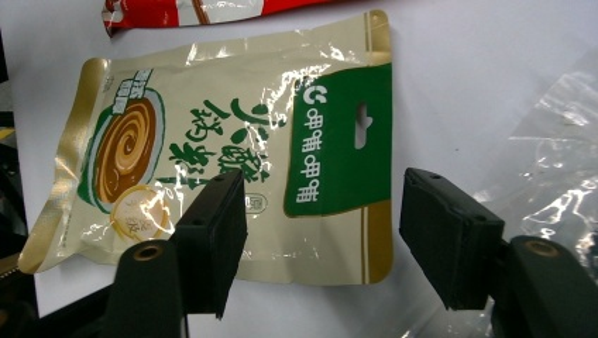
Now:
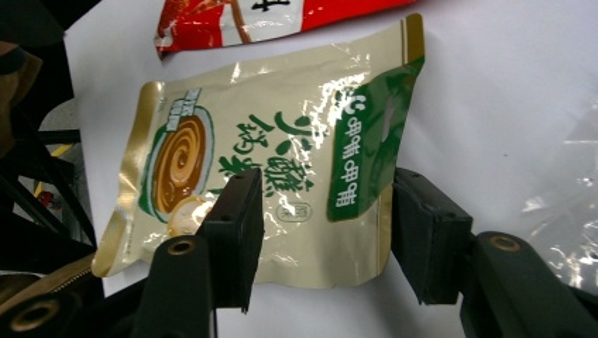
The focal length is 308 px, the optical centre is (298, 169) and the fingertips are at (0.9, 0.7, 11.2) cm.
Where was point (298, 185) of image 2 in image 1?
[253, 176]
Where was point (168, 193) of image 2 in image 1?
[112, 181]
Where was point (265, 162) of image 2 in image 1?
[220, 151]
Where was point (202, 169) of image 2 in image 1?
[151, 156]
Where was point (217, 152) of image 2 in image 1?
[168, 139]
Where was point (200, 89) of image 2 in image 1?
[152, 70]
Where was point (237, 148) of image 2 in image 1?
[190, 135]
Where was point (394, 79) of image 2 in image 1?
[361, 75]
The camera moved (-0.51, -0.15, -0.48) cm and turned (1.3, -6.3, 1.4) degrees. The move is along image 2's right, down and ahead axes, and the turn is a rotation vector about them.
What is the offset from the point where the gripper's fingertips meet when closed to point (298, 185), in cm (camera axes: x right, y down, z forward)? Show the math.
Match in image 1: (253, 176)
Lens distortion: small
With the camera's turn undone = (253, 176) rotated by (-1.3, 6.3, -1.4) degrees = (287, 184)
Disparity in x = 287 - 298 = -11 px
Pixels from centre = 287 - 298 = -11 px
Depth = (focal length × move right - pixels from centre × move ahead) / disparity = (308 × (-0.51) - (-11) × (-0.48)) / (-11) = (-157.08 - 5.28) / (-11) = -162.36 / (-11) = 14.8 cm
Right of the camera = (x - centre x) × depth / focal length = (298 - 298) × 14.8 / 308 = 0.0 cm
Down from the camera = (y - centre y) × depth / focal length = (185 - 169) × 14.8 / 308 = 0.8 cm
From the fingertips = (right, down, depth) - fingertips = (0.0, 0.8, 14.8) - (0.9, 0.7, 11.2) = (-0.9, 0.1, 3.6) cm
Between the fingers? no
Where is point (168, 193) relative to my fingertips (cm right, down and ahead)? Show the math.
Match in image 1: (112, 181)
Lens distortion: small, but the shift is too small to rely on once the turn is undone
Estimated depth ≈ 16.6 cm
Right of the camera = (x - centre x) × depth / focal length = (168 - 298) × 16.6 / 308 = -7.0 cm
Down from the camera = (y - centre y) × depth / focal length = (193 - 169) × 16.6 / 308 = 1.3 cm
From the fingertips = (right, down, depth) - fingertips = (-7.0, 1.3, 16.6) - (0.9, 0.7, 11.2) = (-7.9, 0.6, 5.4) cm
Between the fingers? no
